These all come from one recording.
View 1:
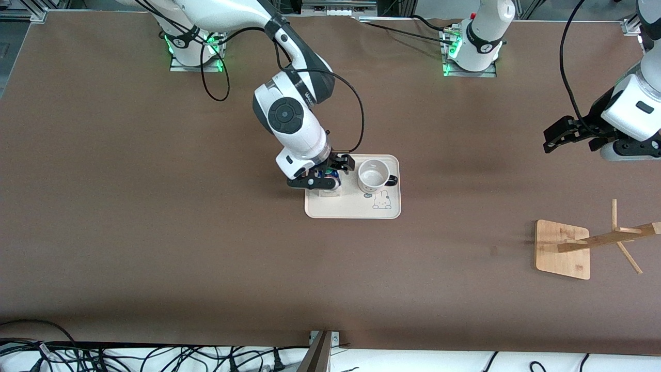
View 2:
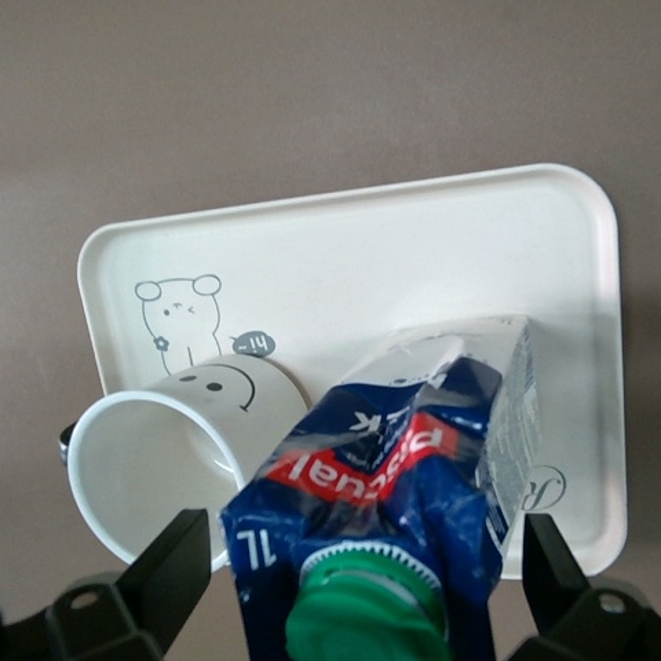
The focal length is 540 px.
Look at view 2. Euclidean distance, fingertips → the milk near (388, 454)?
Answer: 4 cm.
